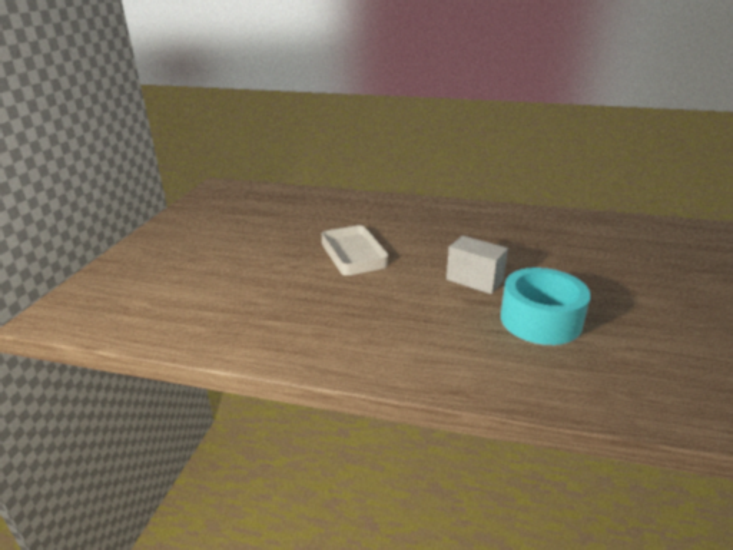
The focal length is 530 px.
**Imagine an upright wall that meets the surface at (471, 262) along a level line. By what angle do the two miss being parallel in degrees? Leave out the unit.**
1

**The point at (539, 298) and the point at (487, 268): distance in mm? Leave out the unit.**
77

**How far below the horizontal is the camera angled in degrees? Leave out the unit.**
31

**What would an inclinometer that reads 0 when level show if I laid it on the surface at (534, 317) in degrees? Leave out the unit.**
89

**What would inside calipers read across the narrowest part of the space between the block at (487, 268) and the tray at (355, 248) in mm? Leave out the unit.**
92

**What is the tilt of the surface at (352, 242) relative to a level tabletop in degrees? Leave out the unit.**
1

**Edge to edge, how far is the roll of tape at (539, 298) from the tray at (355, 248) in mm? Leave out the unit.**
186

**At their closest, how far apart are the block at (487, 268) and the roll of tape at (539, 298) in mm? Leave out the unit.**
30

